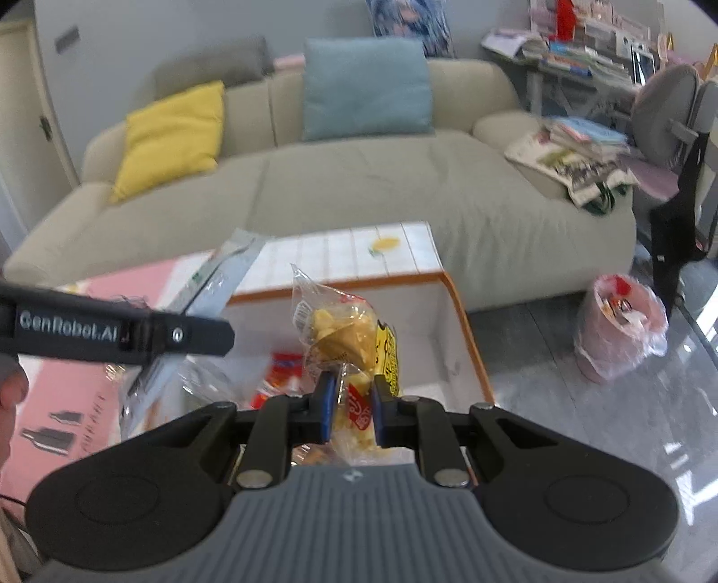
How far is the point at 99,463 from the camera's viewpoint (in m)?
0.049

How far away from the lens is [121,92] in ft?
3.510

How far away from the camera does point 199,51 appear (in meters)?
1.009

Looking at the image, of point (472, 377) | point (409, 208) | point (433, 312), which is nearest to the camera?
point (472, 377)

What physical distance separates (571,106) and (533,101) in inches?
6.78

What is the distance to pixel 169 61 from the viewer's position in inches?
40.10

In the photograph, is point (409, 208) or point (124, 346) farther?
point (409, 208)

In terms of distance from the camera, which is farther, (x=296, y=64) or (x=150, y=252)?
(x=296, y=64)

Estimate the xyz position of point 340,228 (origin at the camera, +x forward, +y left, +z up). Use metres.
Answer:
(0.669, 0.029, 0.150)

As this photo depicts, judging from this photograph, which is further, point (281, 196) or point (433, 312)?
point (281, 196)

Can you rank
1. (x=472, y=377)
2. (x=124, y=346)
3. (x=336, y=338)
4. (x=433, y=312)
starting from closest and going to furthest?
(x=124, y=346), (x=336, y=338), (x=472, y=377), (x=433, y=312)

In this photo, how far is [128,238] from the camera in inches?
30.15

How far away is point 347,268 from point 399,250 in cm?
10.2

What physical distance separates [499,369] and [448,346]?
0.573 meters

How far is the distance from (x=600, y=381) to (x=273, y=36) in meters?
1.697

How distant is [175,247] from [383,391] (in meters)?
0.747

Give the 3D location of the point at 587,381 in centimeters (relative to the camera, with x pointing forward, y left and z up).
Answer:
(76.0, -65.1, -22.2)

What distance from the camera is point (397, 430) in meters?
0.089

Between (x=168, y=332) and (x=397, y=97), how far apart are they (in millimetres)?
1129

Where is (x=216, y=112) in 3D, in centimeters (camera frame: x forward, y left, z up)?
(101.5, 50.6, 69.7)

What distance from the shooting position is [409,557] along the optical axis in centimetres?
3.7

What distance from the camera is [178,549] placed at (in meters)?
0.035

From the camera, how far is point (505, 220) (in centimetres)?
69.2
